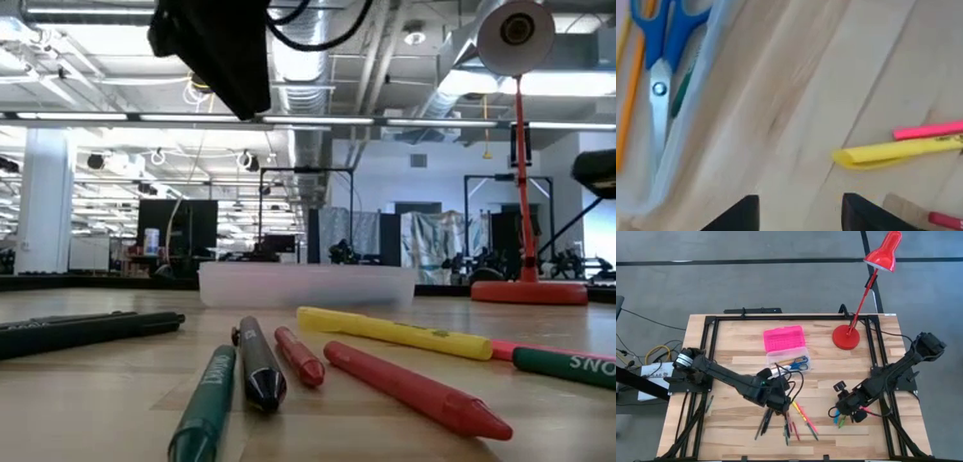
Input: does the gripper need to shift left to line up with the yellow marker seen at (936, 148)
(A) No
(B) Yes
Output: (A) No
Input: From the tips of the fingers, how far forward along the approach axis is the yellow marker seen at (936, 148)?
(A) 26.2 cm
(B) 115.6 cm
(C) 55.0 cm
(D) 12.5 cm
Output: (D) 12.5 cm
